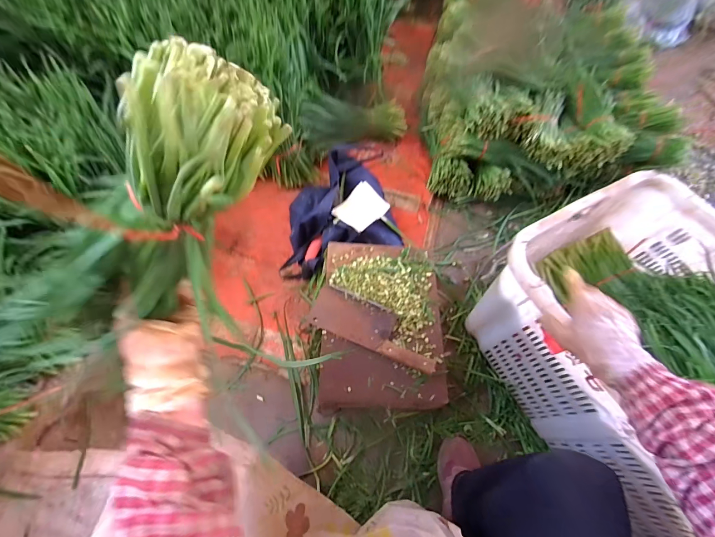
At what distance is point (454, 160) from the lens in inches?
38.79

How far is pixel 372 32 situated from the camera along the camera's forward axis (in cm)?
104.7

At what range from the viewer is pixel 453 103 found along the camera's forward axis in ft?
3.312

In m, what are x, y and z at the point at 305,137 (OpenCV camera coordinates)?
(-0.160, -0.401, 1.038)

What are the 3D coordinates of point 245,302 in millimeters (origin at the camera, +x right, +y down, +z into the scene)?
(-293, 88, 884)

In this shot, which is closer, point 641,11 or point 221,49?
point 221,49

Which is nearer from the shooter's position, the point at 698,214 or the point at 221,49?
the point at 698,214

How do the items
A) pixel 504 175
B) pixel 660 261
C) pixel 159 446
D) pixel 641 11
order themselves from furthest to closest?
pixel 641 11, pixel 504 175, pixel 660 261, pixel 159 446

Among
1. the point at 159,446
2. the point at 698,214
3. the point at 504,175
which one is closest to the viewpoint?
the point at 159,446

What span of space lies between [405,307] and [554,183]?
0.667m

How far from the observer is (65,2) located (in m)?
0.785

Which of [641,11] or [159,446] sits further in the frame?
[641,11]

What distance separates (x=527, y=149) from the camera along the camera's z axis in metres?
0.963

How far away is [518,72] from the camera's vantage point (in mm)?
1086

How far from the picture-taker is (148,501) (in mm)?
274

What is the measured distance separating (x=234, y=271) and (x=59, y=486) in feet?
1.870

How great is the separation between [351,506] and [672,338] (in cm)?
70.4

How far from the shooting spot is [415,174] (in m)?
1.142

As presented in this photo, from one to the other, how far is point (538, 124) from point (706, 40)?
4.676 feet

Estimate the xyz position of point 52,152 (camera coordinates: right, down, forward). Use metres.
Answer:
(-0.551, -0.210, 0.610)

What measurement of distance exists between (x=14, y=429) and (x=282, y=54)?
1045 mm

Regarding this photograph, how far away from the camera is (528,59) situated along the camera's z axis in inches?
44.16

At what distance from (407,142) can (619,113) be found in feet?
2.029
